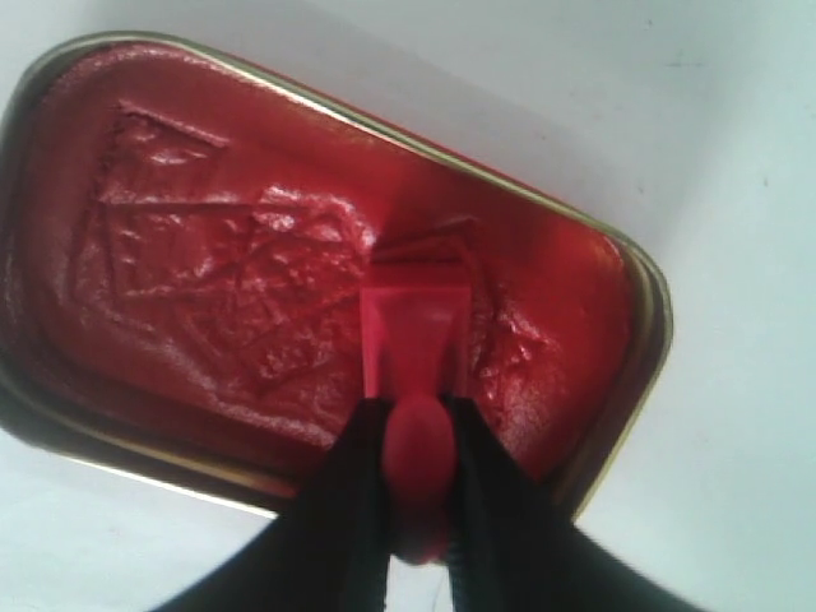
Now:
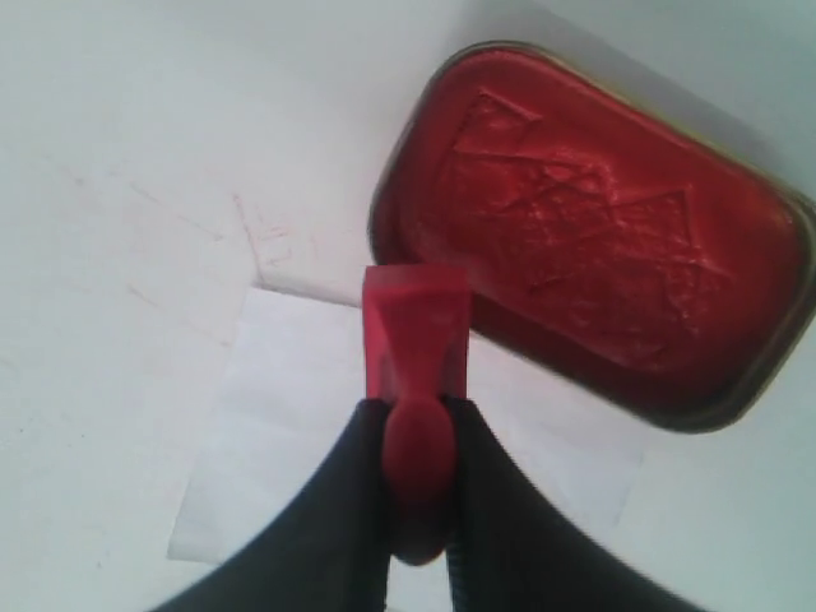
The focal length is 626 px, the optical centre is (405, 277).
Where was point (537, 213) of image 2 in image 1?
[255, 281]
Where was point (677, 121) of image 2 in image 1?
[446, 126]
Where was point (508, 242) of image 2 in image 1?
[217, 327]
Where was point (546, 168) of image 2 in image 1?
[256, 216]
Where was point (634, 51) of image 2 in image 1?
[373, 24]
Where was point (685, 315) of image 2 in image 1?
[489, 393]
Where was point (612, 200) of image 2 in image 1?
[363, 248]
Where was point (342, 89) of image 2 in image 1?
out of view
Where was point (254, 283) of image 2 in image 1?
out of view
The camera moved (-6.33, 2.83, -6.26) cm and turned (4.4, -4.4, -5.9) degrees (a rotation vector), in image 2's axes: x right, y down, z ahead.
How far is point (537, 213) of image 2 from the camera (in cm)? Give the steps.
Same point in image 1: (255, 281)
Lens distortion: small
With the camera's turn undone = (255, 281) rotated by (-4.4, 4.4, 5.9) degrees = (303, 316)
Shift in x = 303 - 537 = -234 px
Pixels from centre = 303 - 405 = -102 px
Depth = (focal length * move right - pixels from centre * move ahead) / shift = (626 * (-6.33) - (-102) * (-6.26)) / (-234) = (-3962.58 - 638.52) / (-234) = -4601.1 / (-234) = 19.7 cm
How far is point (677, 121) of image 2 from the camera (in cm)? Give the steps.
Same point in image 1: (446, 126)
Lens distortion: small
With the camera's turn undone = (446, 126) rotated by (-4.4, 4.4, 5.9) degrees = (506, 182)
Shift in x = 506 - 677 = -171 px
Pixels from centre = 506 - 405 = 101 px
Depth = (focal length * move right - pixels from centre * move ahead) / shift = (626 * (-6.33) - 101 * (-6.26)) / (-171) = (-3962.58 - (-632.26)) / (-171) = -3330.32 / (-171) = 19.5 cm
